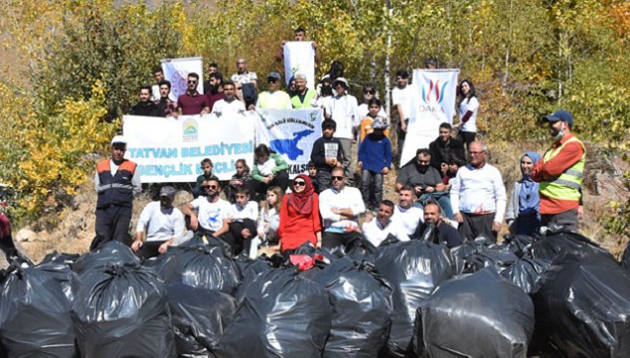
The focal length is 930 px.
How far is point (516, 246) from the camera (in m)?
8.72
